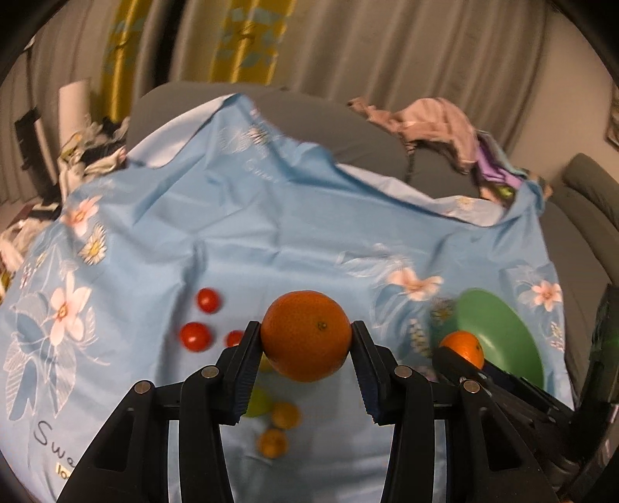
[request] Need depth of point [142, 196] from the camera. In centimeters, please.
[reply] 32.8
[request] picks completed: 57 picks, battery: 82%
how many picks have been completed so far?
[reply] 57 picks have been completed.
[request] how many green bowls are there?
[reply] just one
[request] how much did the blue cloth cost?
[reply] can't tell from a photo
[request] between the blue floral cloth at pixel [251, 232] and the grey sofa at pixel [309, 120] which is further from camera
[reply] grey sofa
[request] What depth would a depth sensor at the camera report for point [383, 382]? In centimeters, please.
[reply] 7.1
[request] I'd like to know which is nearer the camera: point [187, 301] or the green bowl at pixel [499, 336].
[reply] point [187, 301]
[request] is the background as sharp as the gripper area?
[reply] no, the background looks a bit soft and grainy.
